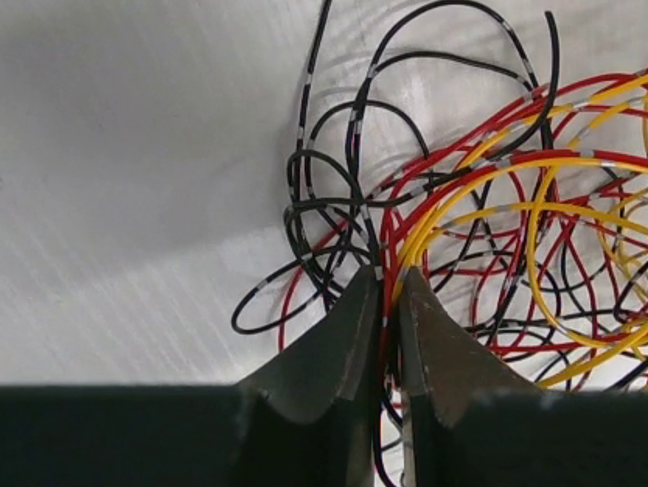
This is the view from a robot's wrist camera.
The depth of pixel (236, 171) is 14.9 cm.
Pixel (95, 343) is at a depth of 16.5 cm.
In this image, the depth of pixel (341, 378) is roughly 8.1 cm.
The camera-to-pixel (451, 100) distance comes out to 15.3 cm.
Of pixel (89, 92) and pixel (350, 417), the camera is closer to pixel (350, 417).
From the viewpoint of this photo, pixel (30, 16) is 12.2 cm away.
